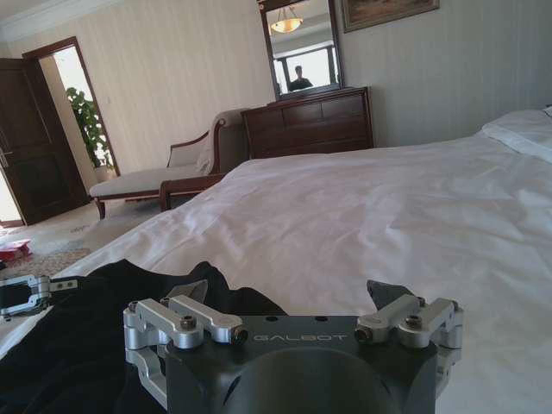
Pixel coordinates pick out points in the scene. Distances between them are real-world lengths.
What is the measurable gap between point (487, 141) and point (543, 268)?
930mm

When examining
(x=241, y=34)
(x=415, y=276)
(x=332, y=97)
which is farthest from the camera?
(x=241, y=34)

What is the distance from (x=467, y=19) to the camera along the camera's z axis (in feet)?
9.15

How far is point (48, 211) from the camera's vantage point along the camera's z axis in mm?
4504

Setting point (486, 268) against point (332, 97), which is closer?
point (486, 268)

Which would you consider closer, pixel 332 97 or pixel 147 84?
pixel 332 97

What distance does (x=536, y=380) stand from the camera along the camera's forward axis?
27.9 cm

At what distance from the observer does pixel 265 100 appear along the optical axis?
354.9 centimetres

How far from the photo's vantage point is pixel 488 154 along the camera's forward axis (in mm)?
1008

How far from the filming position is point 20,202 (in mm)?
4214

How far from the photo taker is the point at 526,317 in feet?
1.23

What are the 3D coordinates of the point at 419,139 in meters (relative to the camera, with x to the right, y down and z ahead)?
(1.410, -0.663, 3.201)

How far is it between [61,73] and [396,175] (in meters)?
4.91

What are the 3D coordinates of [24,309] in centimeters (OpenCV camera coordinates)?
(-30.3, 12.3, 41.0)

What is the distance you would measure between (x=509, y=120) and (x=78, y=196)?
5.16m

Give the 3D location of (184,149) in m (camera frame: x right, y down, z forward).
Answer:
(-1.014, -0.688, 3.917)

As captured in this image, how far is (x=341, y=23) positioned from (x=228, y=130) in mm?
1424

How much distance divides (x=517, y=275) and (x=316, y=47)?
317.6 centimetres

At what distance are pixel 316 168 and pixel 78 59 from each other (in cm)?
422.3

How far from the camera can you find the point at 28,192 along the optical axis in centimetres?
429.2

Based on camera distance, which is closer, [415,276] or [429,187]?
[415,276]

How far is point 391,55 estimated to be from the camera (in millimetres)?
3049

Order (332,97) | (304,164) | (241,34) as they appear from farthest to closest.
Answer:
1. (241,34)
2. (332,97)
3. (304,164)
